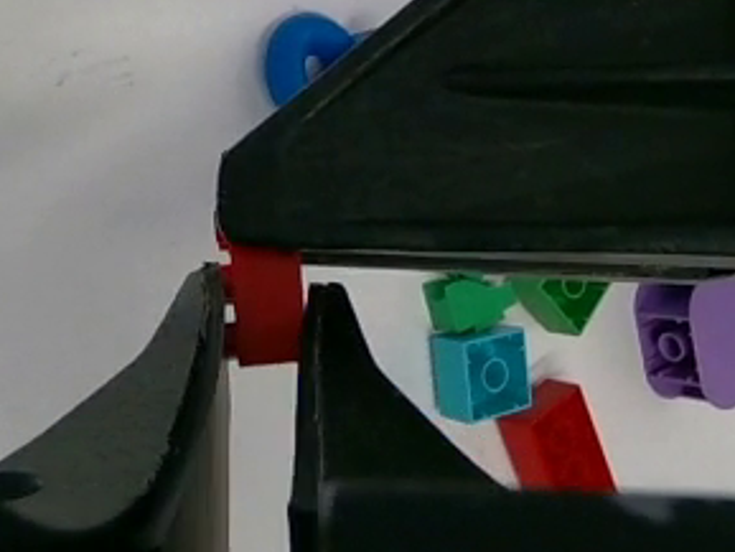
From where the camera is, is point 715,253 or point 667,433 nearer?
point 715,253

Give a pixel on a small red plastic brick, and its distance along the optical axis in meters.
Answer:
(263, 298), 0.130 meters

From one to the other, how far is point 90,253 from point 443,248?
0.706 feet

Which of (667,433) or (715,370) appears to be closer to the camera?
(715,370)

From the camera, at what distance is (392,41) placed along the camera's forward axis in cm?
13.2

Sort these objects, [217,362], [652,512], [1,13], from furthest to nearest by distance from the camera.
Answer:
1. [1,13]
2. [217,362]
3. [652,512]

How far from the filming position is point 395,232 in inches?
5.12

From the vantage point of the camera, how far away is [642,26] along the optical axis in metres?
0.133

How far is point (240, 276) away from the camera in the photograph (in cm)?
13.1

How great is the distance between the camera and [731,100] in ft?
0.433

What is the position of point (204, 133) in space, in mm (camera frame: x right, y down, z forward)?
(-56, -49, 340)

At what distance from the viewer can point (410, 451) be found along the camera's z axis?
0.085 metres

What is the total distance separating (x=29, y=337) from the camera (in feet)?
1.020

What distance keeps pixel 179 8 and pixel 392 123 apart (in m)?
0.224

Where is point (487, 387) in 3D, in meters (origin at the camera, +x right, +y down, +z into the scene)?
(0.045, 0.042, 0.391)

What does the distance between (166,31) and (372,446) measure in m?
0.272

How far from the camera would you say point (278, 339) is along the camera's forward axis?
0.376 ft

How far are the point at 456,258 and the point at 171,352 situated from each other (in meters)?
0.044
